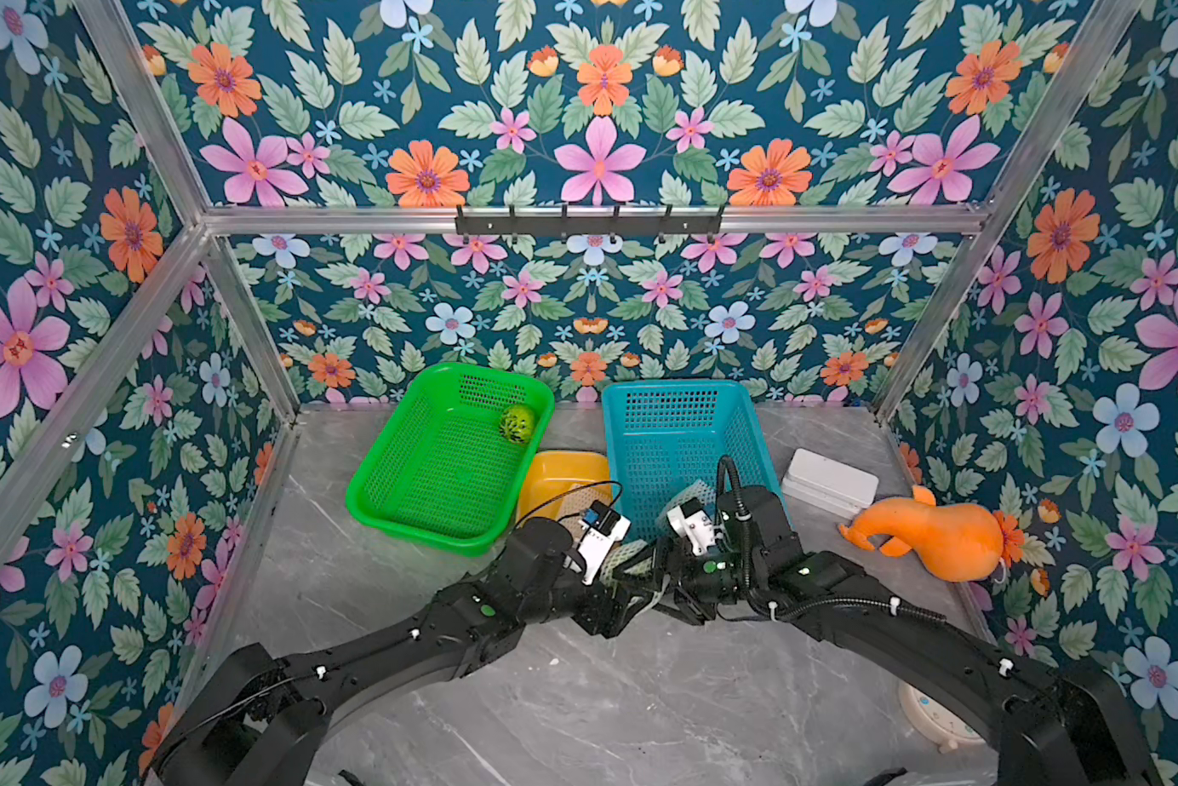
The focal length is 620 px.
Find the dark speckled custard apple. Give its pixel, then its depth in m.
(516, 425), 1.111 m
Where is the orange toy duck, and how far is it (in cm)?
(948, 542), 93.8 cm
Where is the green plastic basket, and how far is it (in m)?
(443, 473), 1.117 m
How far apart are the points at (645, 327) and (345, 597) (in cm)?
68.7
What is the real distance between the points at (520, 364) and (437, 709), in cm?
62.9
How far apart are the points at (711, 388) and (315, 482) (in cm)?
73.5
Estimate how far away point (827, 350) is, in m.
1.168
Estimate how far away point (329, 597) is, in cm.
97.4
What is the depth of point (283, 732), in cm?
42.7
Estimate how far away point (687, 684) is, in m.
0.886
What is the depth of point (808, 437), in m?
1.187
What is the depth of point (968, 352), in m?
1.033
